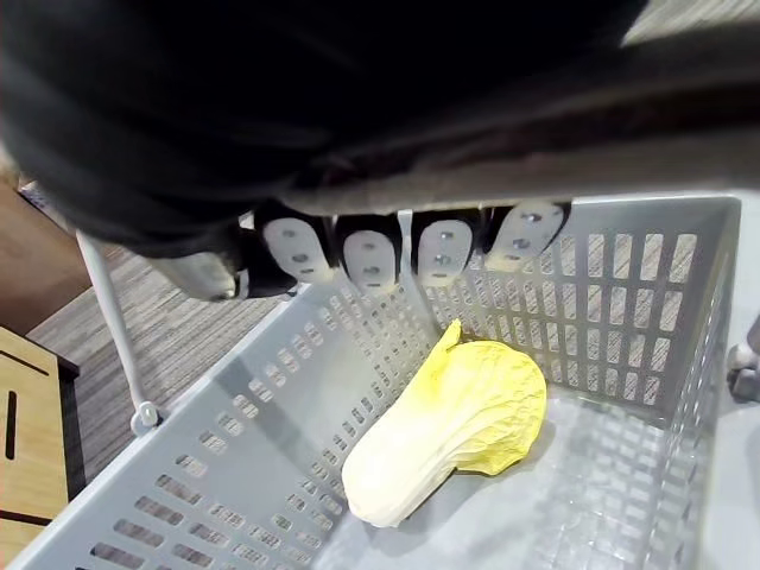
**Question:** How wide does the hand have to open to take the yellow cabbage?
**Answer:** 9.1 cm

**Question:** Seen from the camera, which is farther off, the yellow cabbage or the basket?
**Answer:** the yellow cabbage

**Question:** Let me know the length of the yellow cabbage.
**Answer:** 16.7 cm

